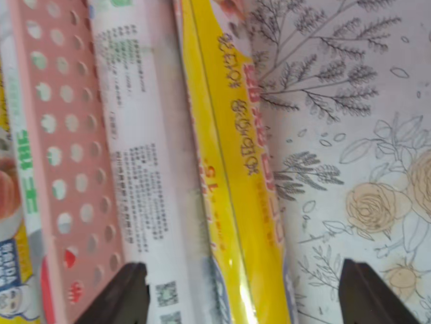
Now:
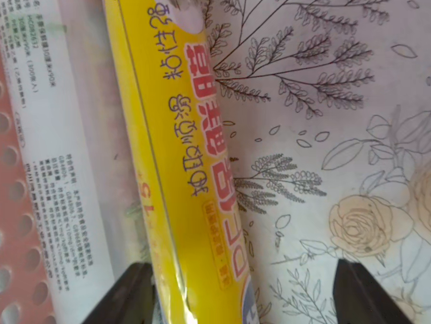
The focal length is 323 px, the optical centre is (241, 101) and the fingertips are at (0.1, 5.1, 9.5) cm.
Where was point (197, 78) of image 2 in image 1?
[250, 88]
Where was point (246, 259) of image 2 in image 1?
[283, 233]
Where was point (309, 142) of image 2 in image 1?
[329, 142]
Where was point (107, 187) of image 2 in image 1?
[176, 173]
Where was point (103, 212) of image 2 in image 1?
[174, 191]
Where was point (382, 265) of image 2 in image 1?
[388, 239]
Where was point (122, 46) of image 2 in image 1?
[197, 63]
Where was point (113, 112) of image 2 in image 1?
[182, 115]
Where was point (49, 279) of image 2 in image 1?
[127, 245]
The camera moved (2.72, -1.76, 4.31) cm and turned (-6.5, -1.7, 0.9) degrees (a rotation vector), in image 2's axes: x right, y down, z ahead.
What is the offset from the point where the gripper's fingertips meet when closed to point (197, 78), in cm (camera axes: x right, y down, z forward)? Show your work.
Match in image 1: (250, 88)
Lens distortion: small
Corrected for the turn = (250, 88) rotated by (6.5, 1.7, -0.9) degrees = (259, 51)
Shift in x = 259 - 197 = 62 px
Pixels from centre = 259 - 241 = 18 px
Depth = (focal length × move right - pixels from centre × move ahead) / shift = (323 × 2.72 - 18 × 4.31) / 62 = (878.56 - 77.58) / 62 = 800.98 / 62 = 12.9 cm
Right of the camera = (x - centre x) × depth / focal length = (197 - 241) × 12.9 / 323 = -1.8 cm
Down from the camera = (y - centre y) × depth / focal length = (78 - 101) × 12.9 / 323 = -0.9 cm
Offset = (right, down, depth) - fingertips = (-1.8, -0.9, 12.9) - (0.1, 5.1, 9.5) = (-1.9, -6.0, 3.4) cm
If I closed now, would that point be between the fingertips? no
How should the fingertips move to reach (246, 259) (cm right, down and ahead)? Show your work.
Match in image 1: (283, 233)
Lens distortion: small
Corrected for the turn = (283, 233) rotated by (6.5, 1.7, -0.9) degrees = (293, 192)
Shift in y = 192 - 259 = -67 px
Pixels from centre = 192 - 101 = 91 px
Depth = (focal length × move down - pixels from centre × move ahead) / shift = (323 × (-1.76) - 91 × 4.31) / (-67) = (-568.48 - 392.21) / (-67) = -960.69 / (-67) = 14.3 cm
Right of the camera ≈ 0.2 cm
Down from the camera ≈ 6.5 cm
Offset = (right, down, depth) - fingertips = (0.2, 6.5, 14.3) - (0.1, 5.1, 9.5) = (0.1, 1.4, 4.8) cm
If I closed now, would that point be between the fingertips? no
